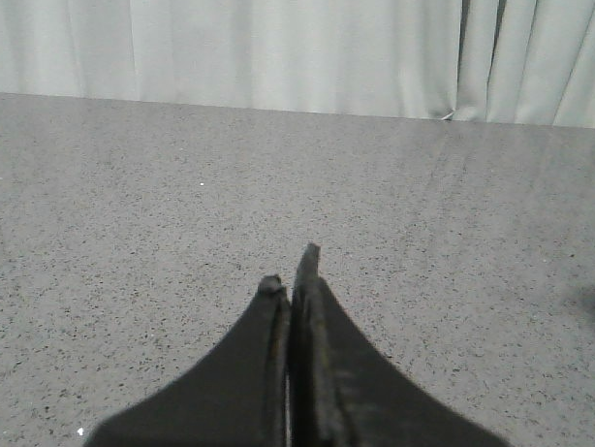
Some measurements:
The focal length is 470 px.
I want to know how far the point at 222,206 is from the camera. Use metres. Somewhere near 0.511 metres.
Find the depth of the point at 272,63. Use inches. That's 29.8 inches.
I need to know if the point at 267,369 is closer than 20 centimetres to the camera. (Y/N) Y.
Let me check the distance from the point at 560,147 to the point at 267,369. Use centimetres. Around 78.1 centimetres, point to point.
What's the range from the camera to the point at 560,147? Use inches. Somewhere near 28.7 inches.
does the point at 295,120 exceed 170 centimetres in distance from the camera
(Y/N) N.
